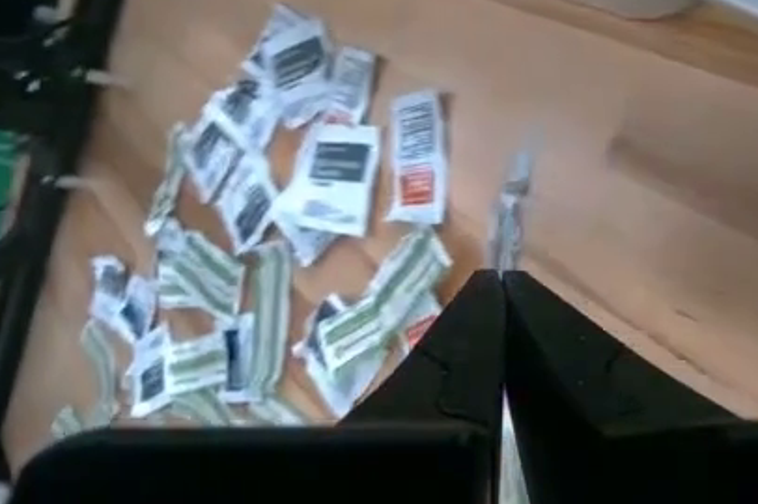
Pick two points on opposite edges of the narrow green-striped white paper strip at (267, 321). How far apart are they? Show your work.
Physical size ≈ 8.7 cm
Opposite edges: (264, 397), (271, 244)
Apparent size = sqrt((271 - 264)^2 + (397 - 244)^2) = 153 px
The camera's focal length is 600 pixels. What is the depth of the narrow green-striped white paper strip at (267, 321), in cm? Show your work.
Distance = focal length * physical size / apparent size = 600 * 8.7 / 153 = 34.1 cm
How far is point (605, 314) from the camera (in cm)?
21.6
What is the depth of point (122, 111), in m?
0.527
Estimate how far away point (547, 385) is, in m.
0.071
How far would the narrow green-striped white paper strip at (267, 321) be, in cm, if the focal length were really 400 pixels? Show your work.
Distance = focal length * physical size / apparent size = 400 * 8.7 / 153 = 22.7 cm
